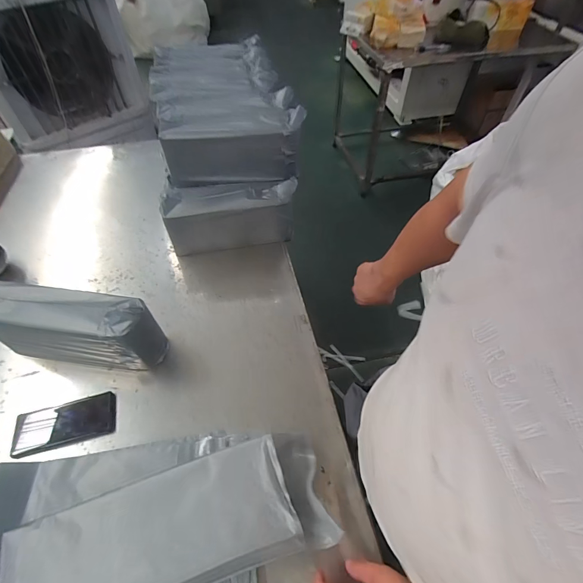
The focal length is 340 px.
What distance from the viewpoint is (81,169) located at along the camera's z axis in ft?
3.59

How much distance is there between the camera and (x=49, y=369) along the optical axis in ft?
2.28

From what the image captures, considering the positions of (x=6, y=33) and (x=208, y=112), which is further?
(x=6, y=33)

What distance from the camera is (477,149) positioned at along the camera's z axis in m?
1.69

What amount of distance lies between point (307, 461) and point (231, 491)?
14.1 centimetres

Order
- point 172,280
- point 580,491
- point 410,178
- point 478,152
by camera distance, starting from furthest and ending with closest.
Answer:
point 410,178
point 478,152
point 172,280
point 580,491

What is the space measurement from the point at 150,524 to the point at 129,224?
750 millimetres

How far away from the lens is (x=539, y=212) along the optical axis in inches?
8.62

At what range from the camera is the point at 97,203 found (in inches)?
38.58

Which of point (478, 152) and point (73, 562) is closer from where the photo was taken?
point (73, 562)

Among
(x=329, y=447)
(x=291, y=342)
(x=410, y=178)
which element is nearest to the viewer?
(x=329, y=447)

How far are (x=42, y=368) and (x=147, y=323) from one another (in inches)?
10.99

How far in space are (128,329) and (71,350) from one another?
15.4 centimetres

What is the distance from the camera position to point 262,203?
789mm

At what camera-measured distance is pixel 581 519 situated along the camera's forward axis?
0.596ft

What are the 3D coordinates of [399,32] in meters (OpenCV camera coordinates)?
(0.623, -1.495, 1.948)

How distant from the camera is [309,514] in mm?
498

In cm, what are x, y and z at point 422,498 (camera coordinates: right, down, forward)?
(11.6, 18.2, 29.8)

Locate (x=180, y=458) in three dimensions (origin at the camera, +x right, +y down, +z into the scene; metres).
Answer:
(-0.181, 0.272, 0.551)

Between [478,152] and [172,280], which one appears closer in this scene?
[172,280]

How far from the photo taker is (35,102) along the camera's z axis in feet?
5.74

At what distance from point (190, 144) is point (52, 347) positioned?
0.50 meters

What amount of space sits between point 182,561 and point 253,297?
494 mm
